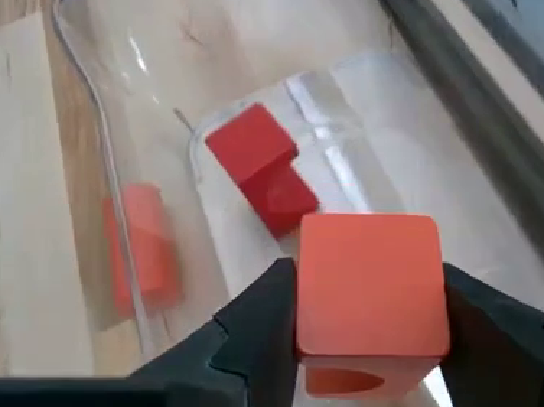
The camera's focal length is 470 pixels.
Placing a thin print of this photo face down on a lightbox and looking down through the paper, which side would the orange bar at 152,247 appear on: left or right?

right

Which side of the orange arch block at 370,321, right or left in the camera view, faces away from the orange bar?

right

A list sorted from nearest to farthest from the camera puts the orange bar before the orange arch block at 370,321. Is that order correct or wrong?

wrong

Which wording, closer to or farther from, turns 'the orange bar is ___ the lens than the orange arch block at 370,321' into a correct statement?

farther from

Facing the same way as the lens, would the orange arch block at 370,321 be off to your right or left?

right

